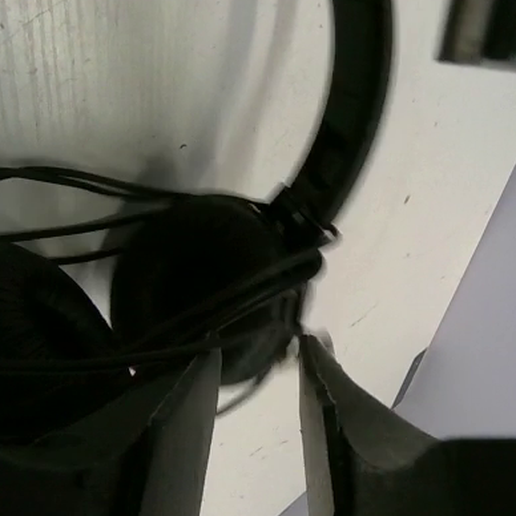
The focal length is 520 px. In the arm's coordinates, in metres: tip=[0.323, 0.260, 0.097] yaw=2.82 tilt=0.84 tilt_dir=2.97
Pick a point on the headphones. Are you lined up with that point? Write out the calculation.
Headphones: pixel (186, 278)
Where the gripper would land if lowered vertically: (153, 265)
Offset right in the image ≈ 0.007 m
Offset up in the image ≈ -0.004 m
Image right, in the arm's axes = (cos(yaw), sin(yaw)) = (cos(2.82), sin(2.82)) = (-0.949, 0.316)
Image up, in the arm's axes = (-sin(yaw), cos(yaw)) = (-0.316, -0.949)
Move = offset right × image right + offset up × image up = 0.007 × (-0.949, 0.316) + (-0.004) × (-0.316, -0.949) = (-0.005, 0.006) m
New position = tip + move = (0.323, 0.260) + (-0.005, 0.006) = (0.318, 0.266) m
Distance to move = √((-0.005)² + 0.006²) = 0.008 m
Lined up (within 0.02 m)? 0.008 < 0.02, so yes
